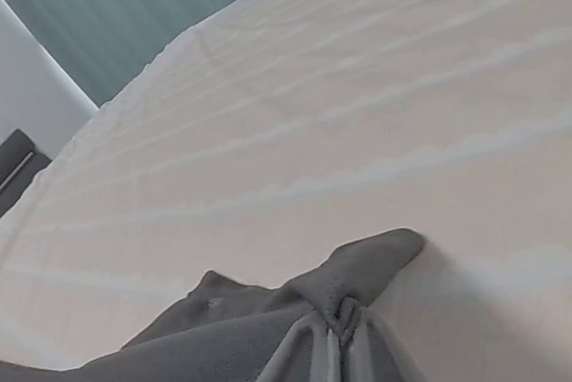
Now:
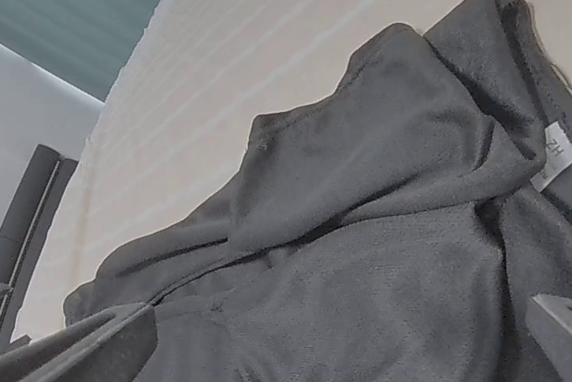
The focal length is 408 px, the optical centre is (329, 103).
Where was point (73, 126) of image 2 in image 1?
[60, 122]
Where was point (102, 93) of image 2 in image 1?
[97, 102]
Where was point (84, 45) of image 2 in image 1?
[97, 45]
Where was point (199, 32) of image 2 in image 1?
[163, 148]
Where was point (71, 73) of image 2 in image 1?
[76, 69]
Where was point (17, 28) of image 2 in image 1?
[36, 6]
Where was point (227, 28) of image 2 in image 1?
[179, 189]
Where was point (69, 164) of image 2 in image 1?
[38, 163]
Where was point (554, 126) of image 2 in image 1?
out of view
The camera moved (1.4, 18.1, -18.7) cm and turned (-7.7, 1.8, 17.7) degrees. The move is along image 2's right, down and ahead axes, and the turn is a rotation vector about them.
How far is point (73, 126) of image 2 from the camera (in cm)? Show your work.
Same point in image 1: (60, 122)
Lens distortion: too large to triangulate
Depth ≈ 237.1 cm
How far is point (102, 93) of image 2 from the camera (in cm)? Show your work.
Same point in image 1: (97, 102)
Lens distortion: too large to triangulate
Depth ≈ 250.8 cm
